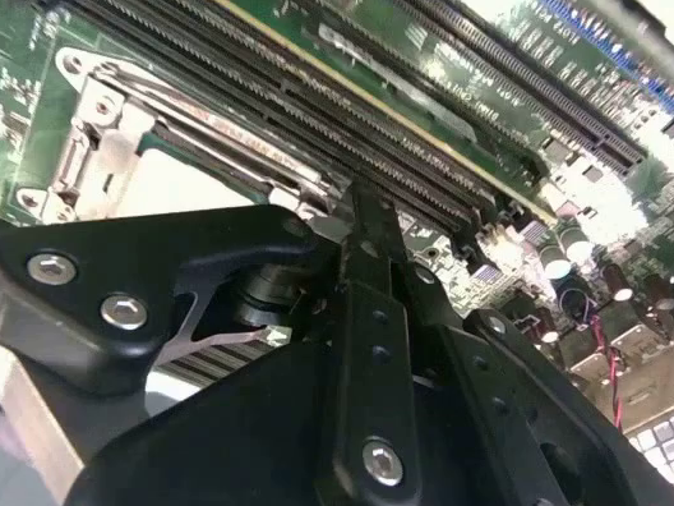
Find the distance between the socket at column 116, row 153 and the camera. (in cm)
15.2cm
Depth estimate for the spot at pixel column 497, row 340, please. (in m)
0.113m
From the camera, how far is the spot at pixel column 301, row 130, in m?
0.148m
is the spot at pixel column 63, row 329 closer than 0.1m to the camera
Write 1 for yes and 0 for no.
1
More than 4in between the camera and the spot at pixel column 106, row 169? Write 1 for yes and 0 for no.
1
